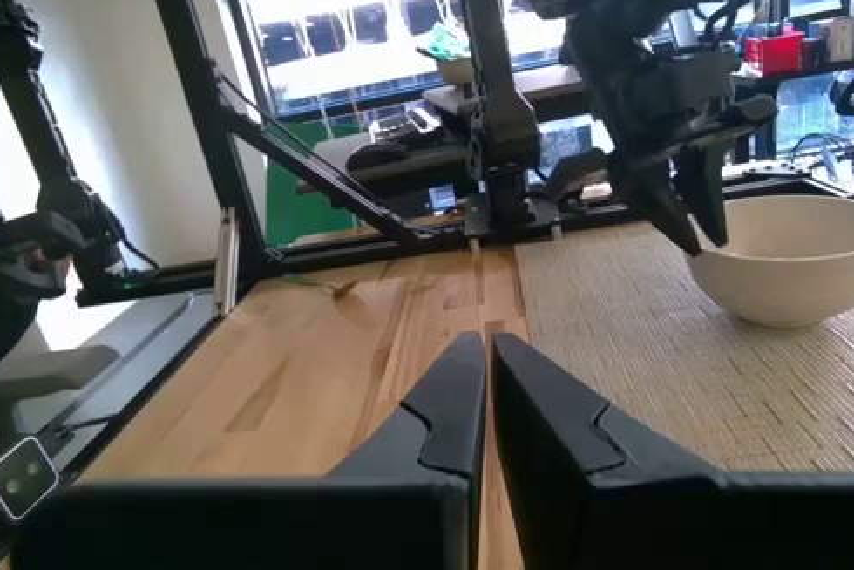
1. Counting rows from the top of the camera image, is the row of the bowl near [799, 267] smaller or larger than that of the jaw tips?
smaller
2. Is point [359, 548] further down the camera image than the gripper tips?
yes
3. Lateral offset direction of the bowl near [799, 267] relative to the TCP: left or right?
right
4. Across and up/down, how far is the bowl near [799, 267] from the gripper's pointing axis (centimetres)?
right by 23.3, down by 8.3
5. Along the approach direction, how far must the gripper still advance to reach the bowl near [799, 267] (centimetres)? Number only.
25.9
